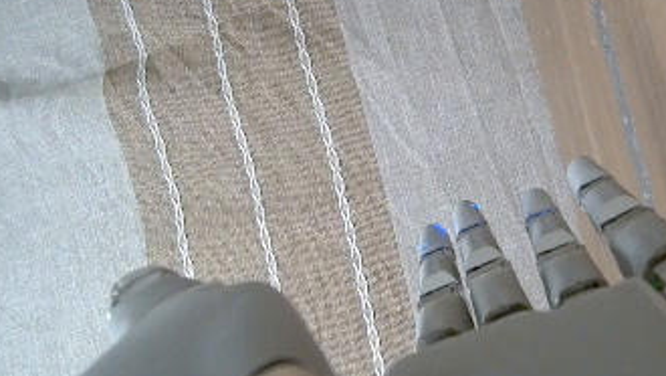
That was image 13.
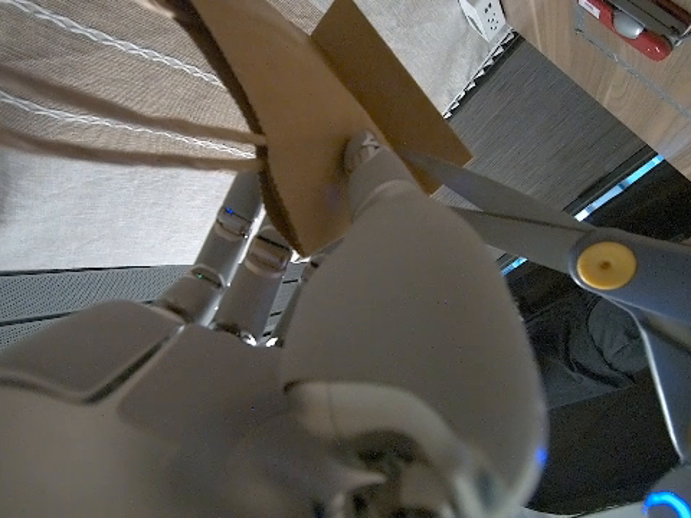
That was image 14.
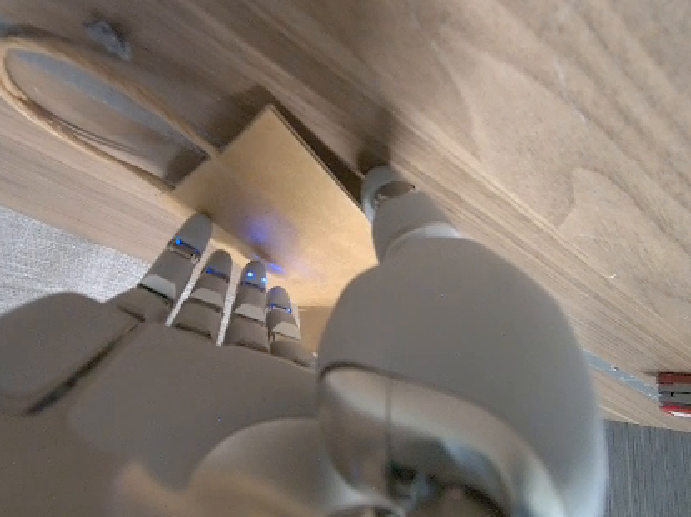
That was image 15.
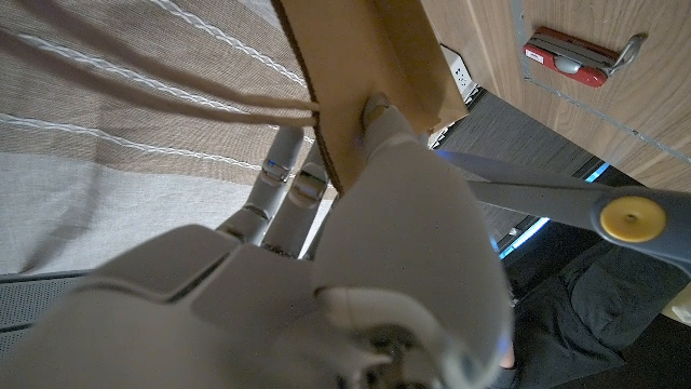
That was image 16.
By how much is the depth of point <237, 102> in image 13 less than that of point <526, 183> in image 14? 1.321m.
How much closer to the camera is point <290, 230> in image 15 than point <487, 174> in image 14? 1.871m.
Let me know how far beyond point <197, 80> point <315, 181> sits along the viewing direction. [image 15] 0.024m.
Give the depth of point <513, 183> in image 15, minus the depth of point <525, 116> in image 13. -0.363m.
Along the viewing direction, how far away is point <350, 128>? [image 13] 0.577m.
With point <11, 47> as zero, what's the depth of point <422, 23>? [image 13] -0.199m.
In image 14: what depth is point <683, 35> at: 0.319m.
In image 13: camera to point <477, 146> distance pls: 0.525m.
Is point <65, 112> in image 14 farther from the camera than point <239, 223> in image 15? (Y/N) Y.
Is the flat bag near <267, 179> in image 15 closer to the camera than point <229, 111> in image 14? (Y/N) Y.
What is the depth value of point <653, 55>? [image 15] 0.094m.
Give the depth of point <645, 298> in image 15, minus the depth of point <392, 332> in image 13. -0.329m.
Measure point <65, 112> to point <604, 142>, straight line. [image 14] 2.217m.
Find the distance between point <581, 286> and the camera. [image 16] 1.177m.
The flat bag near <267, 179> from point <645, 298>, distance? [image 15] 0.206m.
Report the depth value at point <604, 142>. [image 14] 1.764m.
